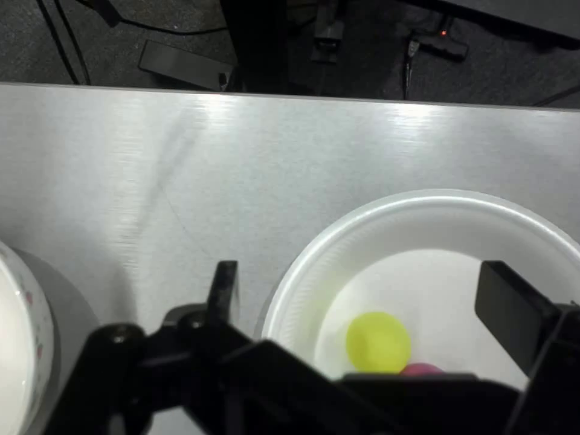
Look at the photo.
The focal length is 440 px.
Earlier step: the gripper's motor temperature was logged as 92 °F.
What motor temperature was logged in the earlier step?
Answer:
92 °F
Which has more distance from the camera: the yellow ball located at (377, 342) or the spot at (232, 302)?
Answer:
Farther: the yellow ball located at (377, 342)
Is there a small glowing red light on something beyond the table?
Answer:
Yes, a small red light is glowing on a dark device near the top of the photo.
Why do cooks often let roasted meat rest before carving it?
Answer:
Resting helps the meat keep more of its juices when it is cut.
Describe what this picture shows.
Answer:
A black gripper is held over a silvery table with a white bowl containing small colourful round items, and part of another dish is visible at the left edge.
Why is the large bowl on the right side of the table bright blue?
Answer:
The large bowl on the right is white, not bright blue.
